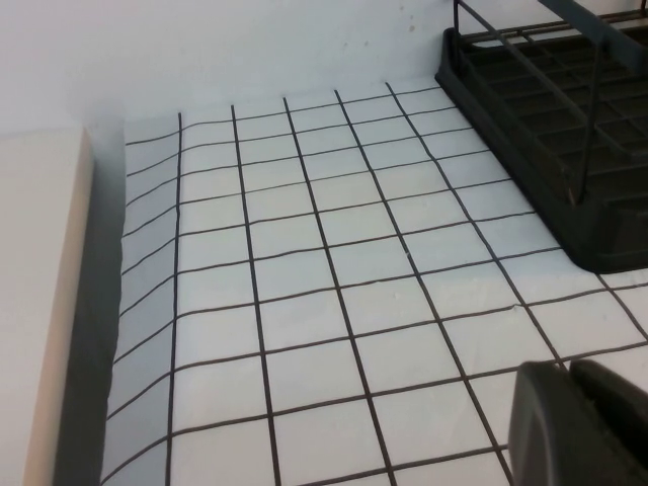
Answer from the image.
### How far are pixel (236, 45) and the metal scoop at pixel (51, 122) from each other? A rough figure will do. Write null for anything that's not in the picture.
null

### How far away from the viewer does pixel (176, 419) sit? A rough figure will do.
30 cm

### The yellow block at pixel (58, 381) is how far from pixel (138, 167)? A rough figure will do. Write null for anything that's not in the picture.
null

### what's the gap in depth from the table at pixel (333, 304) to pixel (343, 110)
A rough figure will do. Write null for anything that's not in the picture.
19 cm

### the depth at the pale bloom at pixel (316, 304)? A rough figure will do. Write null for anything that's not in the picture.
null

